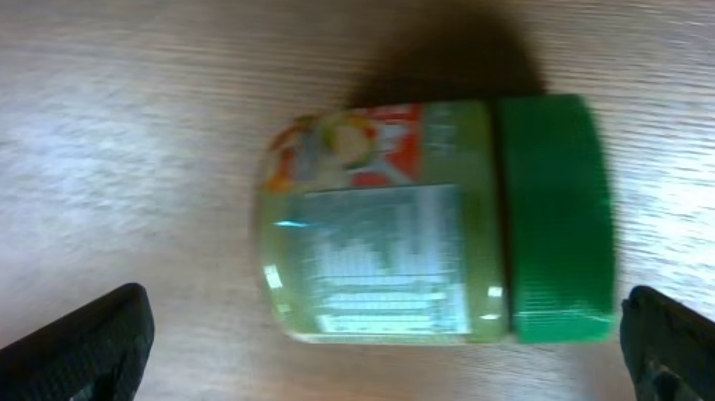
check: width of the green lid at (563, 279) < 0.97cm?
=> no
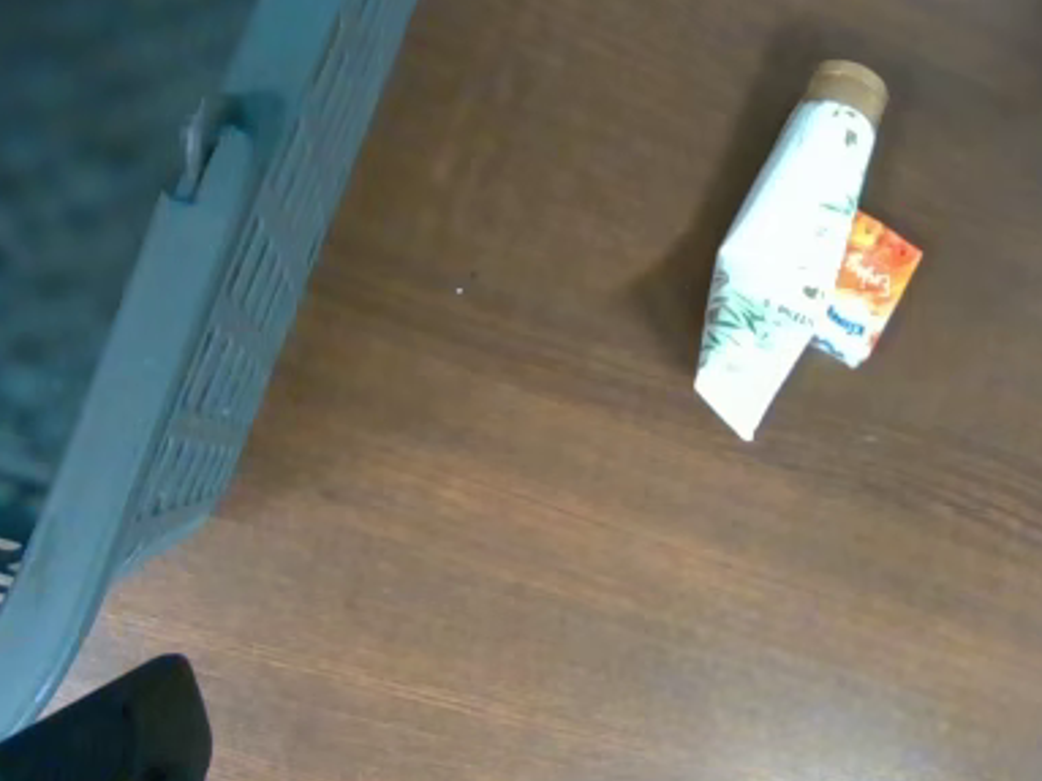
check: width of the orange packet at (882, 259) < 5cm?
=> yes
